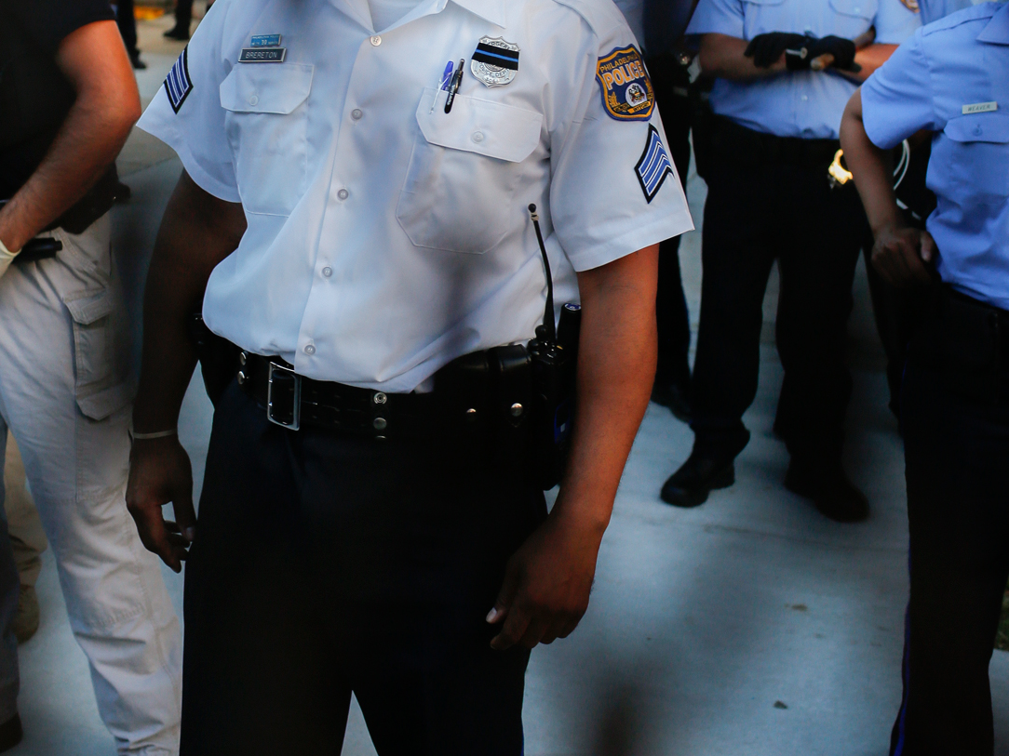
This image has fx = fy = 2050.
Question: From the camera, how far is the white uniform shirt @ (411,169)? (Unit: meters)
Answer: about 2.74 m

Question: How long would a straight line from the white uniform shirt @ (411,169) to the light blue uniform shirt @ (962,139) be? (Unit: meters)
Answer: about 1.35 m

